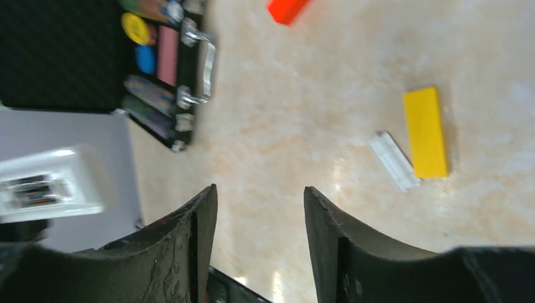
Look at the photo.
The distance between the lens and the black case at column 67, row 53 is 0.51 metres.
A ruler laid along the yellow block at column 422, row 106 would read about 0.07 metres.
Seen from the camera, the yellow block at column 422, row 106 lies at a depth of 0.23 metres.
